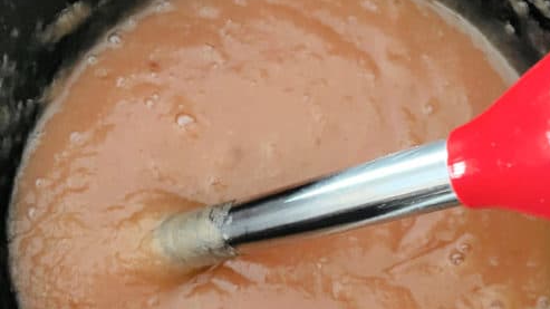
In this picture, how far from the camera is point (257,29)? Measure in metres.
0.617 m.
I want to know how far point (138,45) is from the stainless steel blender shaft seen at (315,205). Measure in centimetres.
18.5 cm.
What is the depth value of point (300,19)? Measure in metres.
0.620 m.
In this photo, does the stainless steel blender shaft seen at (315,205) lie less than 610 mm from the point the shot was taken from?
Yes.
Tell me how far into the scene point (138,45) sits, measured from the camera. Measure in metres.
0.620 m.
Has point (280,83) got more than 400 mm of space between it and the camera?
Yes.
